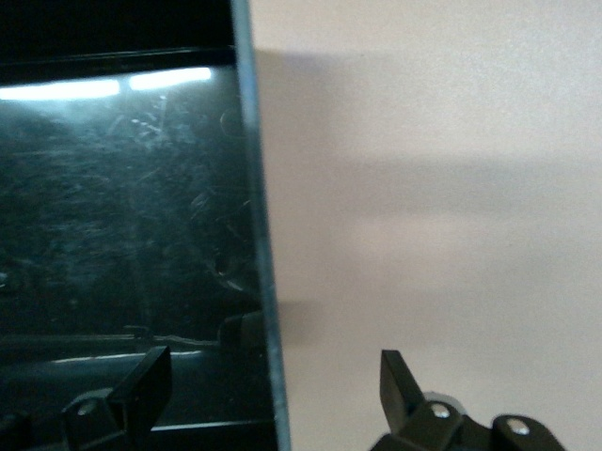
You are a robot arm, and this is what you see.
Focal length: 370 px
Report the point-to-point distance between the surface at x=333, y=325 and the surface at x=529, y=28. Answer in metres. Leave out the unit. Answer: 0.193
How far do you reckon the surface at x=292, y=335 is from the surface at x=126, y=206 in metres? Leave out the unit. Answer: 0.123
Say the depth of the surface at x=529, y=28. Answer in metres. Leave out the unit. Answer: 0.184
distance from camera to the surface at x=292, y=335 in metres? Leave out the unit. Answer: 0.225
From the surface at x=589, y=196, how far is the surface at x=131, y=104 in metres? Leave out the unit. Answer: 0.259
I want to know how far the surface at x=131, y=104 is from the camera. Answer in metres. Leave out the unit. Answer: 0.187
